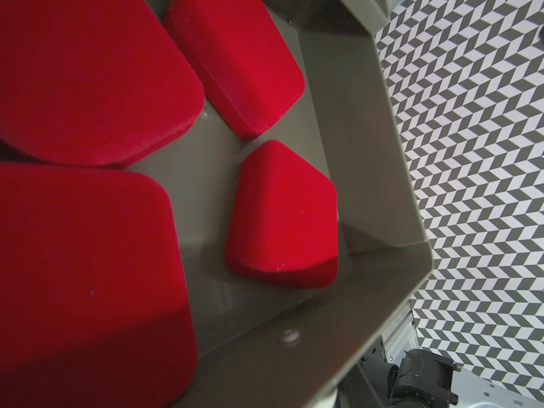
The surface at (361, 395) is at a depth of 70 mm.
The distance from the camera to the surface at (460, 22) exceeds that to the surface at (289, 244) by 408 mm.
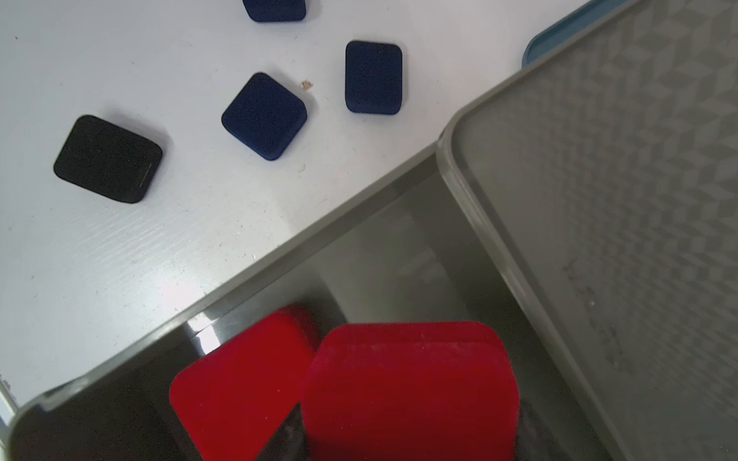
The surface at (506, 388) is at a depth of 75 mm.
